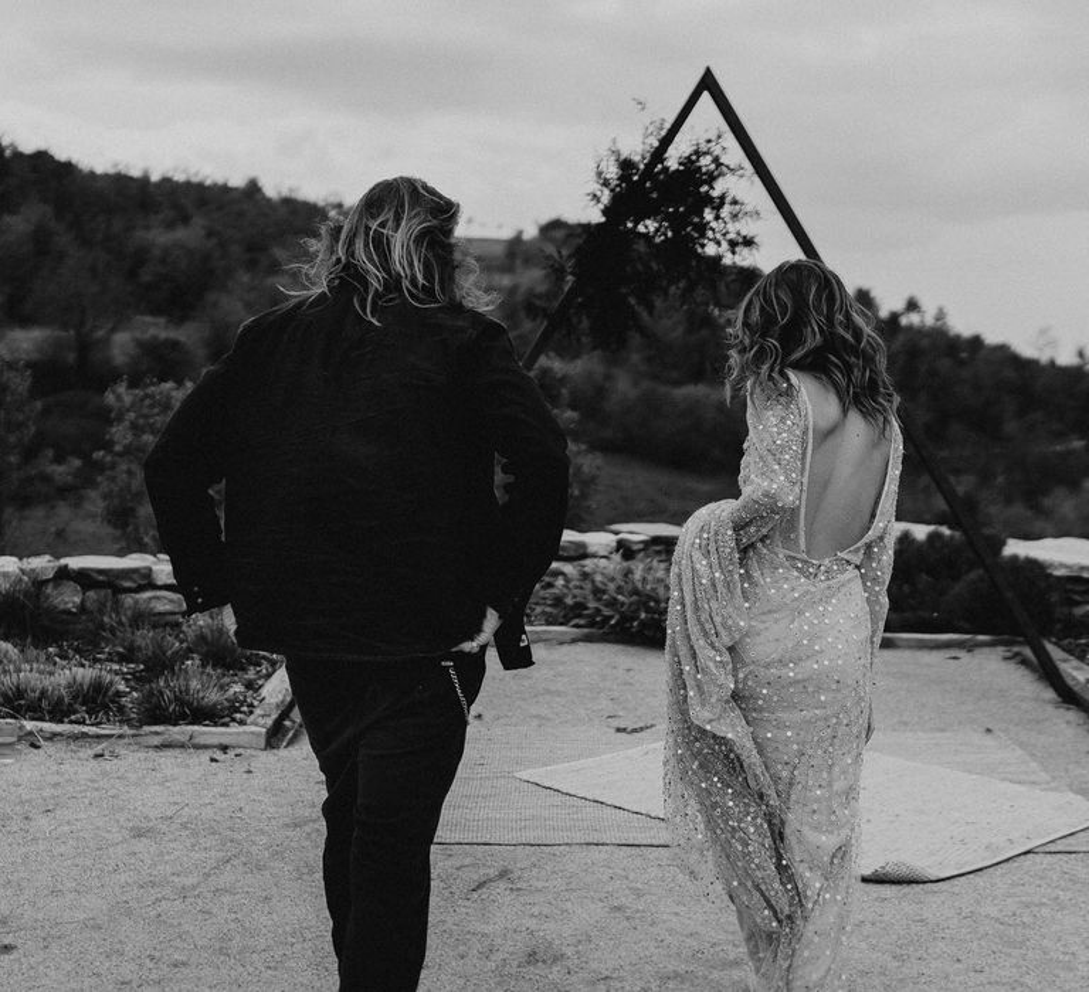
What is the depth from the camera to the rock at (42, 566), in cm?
890.6
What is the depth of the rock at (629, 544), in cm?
1127.3
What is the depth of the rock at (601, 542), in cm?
1113.3
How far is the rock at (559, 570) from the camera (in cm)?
1078.1
